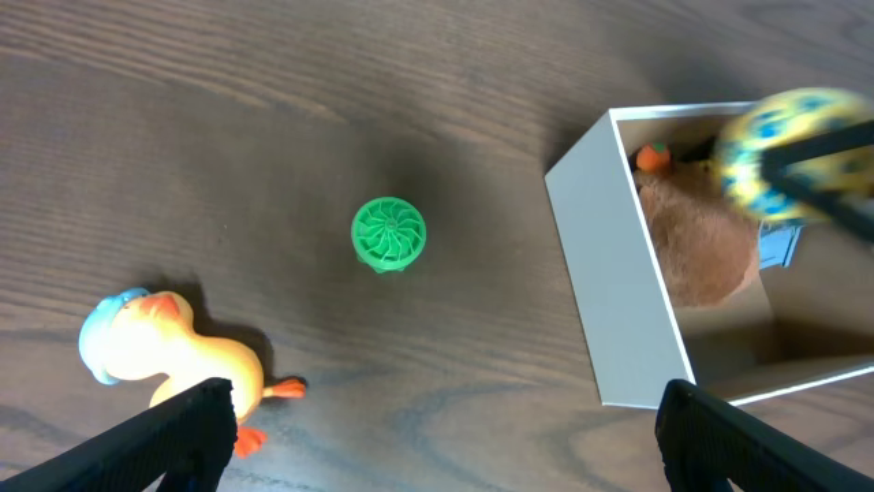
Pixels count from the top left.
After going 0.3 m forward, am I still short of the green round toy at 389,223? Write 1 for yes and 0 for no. 0
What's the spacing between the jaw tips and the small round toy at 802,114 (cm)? 23.5 cm
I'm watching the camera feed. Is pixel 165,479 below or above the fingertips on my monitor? below
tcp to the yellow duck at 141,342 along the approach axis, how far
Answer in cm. 12.2 cm
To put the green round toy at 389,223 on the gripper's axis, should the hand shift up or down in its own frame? down
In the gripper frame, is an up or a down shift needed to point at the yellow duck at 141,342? down
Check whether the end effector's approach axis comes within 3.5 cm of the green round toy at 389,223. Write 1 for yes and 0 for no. 0
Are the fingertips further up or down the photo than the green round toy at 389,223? down
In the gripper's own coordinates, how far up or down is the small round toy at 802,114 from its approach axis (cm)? up by 3.6 cm
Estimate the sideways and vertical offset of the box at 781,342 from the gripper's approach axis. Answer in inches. right by 11.4 in / down by 6.5 in
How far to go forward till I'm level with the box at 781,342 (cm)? 22.9 cm
